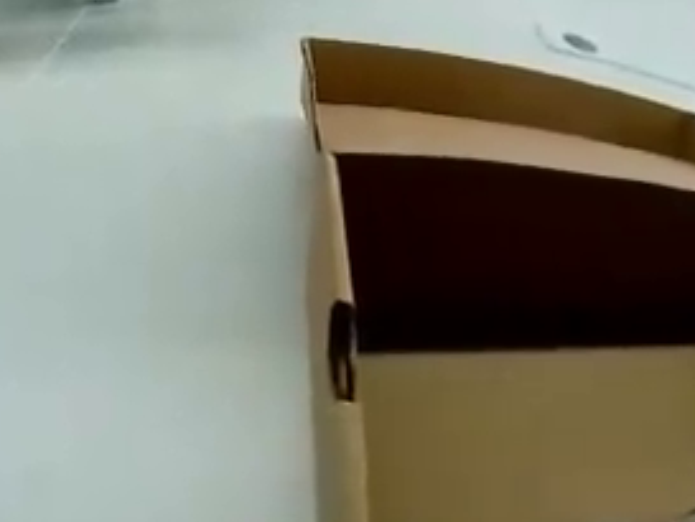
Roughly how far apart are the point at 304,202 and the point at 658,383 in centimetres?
20.9

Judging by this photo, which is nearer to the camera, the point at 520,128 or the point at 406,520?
the point at 406,520

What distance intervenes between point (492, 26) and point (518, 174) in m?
0.369

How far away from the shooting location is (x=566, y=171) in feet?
0.615

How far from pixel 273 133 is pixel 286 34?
141 mm

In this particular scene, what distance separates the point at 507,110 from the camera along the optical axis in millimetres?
334

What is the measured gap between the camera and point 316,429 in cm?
20.7

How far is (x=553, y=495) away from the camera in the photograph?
0.191m

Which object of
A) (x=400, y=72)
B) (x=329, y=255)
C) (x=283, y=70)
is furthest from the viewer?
(x=283, y=70)

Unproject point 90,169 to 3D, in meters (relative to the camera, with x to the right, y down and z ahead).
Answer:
(-0.152, -0.057, 0.292)

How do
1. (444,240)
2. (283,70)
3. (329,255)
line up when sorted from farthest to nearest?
(283,70), (444,240), (329,255)

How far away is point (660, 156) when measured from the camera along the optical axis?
34.9 centimetres

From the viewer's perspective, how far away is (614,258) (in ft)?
0.725

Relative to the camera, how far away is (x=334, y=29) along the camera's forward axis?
433 mm

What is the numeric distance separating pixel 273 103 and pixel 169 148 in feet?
0.262

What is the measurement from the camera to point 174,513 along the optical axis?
0.179m

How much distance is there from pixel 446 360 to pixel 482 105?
0.182m

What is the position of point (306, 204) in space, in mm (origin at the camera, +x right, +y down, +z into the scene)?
(-22, -30, 290)

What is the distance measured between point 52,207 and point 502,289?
0.794ft

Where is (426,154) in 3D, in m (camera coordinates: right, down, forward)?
(0.027, -0.037, 0.182)

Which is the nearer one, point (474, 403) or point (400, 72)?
point (474, 403)

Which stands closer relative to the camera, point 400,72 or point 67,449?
point 67,449

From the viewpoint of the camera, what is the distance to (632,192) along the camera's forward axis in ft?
0.641
